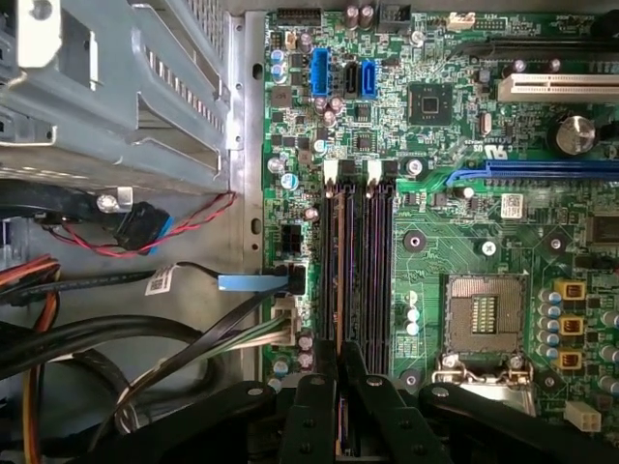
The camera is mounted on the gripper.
Tell me the distance from the viewpoint to the empty socket seen at (484, 313).
A. 20.4 cm B. 3.9 cm C. 6.7 cm D. 11.7 cm
A
Depth of pixel (527, 408) from the viewer?
A. 11.1 cm B. 19.9 cm C. 35.5 cm
B
Find the distance between the empty socket seen at (484, 313) and pixel (129, 365).
A. 40.5 cm B. 20.1 cm
B
How far into the scene is pixel (381, 150), counting from the camera?
A. 10.6 cm B. 38.0 cm C. 20.1 cm
C
What's the camera's distance to pixel (529, 156)?
A. 20.0 cm B. 29.3 cm
A
Determine the distance from pixel (529, 156) to pixel (527, 408).
A. 25.8 cm B. 13.3 cm
B
What's the depth of pixel (506, 380) in this frame?
A. 40.8 cm B. 20.0 cm
B
